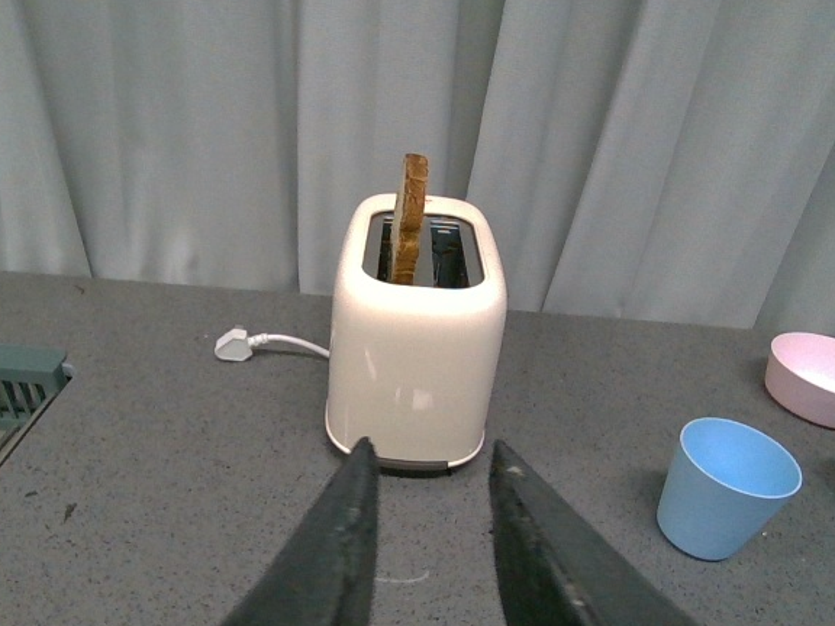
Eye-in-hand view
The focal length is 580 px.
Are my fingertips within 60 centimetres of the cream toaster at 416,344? Yes.
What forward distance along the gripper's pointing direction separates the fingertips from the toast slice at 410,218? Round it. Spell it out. Thirty-one centimetres.
